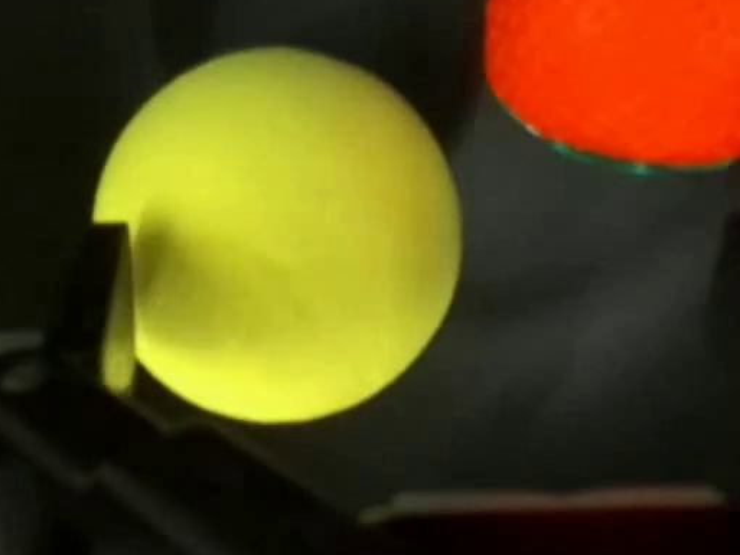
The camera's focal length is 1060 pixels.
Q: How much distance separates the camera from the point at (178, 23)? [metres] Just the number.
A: 0.193
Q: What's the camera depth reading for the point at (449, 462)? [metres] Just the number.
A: 0.220
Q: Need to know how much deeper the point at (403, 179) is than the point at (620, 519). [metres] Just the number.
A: 0.061
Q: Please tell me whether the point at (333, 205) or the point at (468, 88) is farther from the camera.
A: point at (468, 88)
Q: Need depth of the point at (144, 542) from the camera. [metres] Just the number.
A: 0.089
